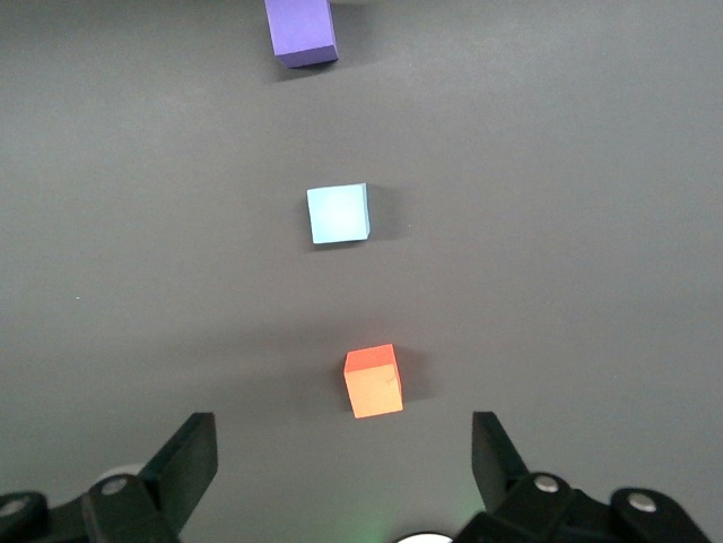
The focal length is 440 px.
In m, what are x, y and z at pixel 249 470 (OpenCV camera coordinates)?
(-0.166, 0.283, 0.625)

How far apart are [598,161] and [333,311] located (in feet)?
1.208

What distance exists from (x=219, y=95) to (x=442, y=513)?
63.5 cm

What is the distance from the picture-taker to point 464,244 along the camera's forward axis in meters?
0.541

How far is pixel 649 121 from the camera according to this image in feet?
1.642

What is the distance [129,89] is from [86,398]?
420 millimetres

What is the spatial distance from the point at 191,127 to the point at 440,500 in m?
0.602

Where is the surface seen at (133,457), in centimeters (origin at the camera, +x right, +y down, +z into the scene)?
(-33.4, 26.7, 62.8)

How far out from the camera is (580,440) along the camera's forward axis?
594mm

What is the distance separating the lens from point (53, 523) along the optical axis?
0.100 m

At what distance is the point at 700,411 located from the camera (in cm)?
57.8

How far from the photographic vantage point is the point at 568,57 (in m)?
0.488

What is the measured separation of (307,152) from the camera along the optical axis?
1.718 feet

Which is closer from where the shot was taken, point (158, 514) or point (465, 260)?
point (158, 514)

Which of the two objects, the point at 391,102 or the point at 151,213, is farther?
the point at 151,213

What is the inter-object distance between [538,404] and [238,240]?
0.449 m

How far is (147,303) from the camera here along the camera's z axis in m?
0.574

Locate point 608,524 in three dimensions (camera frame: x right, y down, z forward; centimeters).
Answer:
(5.5, 5.6, 9.7)

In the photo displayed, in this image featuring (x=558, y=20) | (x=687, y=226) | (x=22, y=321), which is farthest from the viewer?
(x=22, y=321)

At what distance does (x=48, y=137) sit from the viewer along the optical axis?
1.741 feet

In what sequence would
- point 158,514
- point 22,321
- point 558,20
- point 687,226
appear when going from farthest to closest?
point 22,321, point 687,226, point 558,20, point 158,514

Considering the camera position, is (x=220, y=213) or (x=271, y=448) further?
(x=271, y=448)

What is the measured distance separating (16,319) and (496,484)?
0.690 meters
